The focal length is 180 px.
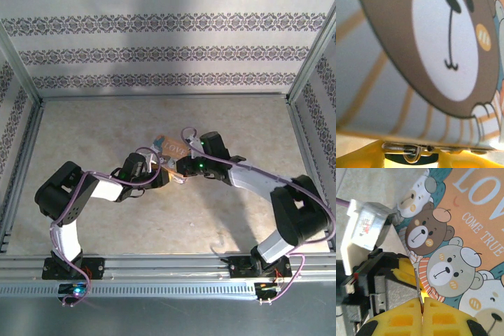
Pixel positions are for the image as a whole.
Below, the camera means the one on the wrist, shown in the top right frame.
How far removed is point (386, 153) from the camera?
8.2cm

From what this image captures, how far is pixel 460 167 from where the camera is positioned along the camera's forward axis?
7.2 cm

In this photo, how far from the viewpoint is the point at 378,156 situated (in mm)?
73

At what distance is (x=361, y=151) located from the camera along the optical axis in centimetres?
7.8

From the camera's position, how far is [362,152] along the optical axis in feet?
0.252

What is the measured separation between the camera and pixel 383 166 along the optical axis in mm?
68

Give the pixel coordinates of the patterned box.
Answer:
(451,43)
